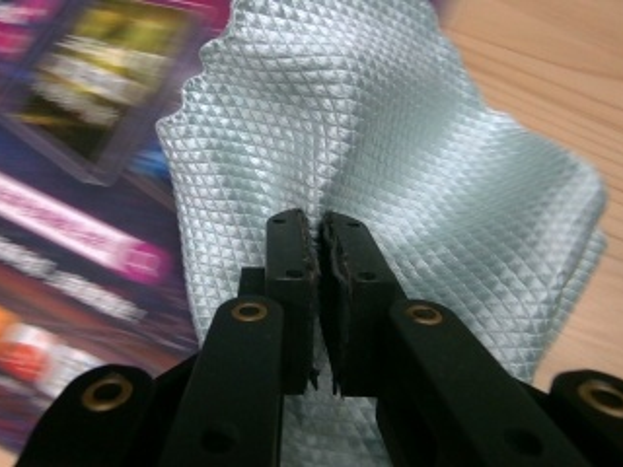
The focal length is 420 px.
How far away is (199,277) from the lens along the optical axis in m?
0.10

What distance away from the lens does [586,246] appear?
0.338 ft

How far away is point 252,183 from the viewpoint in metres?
0.10

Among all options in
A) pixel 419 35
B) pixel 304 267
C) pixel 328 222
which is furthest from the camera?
pixel 419 35

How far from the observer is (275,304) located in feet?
0.23

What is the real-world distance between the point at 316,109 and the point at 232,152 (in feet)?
0.07

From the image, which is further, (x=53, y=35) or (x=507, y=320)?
(x=53, y=35)

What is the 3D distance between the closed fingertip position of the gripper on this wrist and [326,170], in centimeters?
2.5

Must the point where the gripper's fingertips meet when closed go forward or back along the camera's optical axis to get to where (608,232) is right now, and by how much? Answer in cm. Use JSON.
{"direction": "forward", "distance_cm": 2.2}

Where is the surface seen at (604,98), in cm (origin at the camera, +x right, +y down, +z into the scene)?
(9.6, -4.5, 14.7)

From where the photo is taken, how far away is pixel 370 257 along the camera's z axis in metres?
0.08

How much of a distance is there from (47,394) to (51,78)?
0.314ft

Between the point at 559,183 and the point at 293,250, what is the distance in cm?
6.8

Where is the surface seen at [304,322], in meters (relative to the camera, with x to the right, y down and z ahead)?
(-0.001, 0.016, 0.075)

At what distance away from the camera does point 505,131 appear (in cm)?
12.1

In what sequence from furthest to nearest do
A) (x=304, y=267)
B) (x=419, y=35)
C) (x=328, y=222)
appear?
(x=419, y=35) → (x=328, y=222) → (x=304, y=267)

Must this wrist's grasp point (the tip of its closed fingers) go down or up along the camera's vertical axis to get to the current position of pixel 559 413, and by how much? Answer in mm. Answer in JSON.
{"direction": "down", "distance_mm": 17}

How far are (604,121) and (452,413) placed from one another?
136mm

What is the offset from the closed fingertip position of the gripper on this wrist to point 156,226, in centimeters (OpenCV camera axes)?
(-4.4, -0.8, 0.6)

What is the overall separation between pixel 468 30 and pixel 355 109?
7.8 centimetres

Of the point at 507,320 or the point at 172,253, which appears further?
the point at 172,253

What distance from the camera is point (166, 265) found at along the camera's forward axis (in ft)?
0.38

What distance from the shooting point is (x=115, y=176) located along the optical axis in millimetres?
122

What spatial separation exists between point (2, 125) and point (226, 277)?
0.09 meters

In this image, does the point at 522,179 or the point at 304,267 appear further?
the point at 522,179

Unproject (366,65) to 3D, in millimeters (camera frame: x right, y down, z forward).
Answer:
(13, -41, 105)

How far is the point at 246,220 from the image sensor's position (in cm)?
9.9
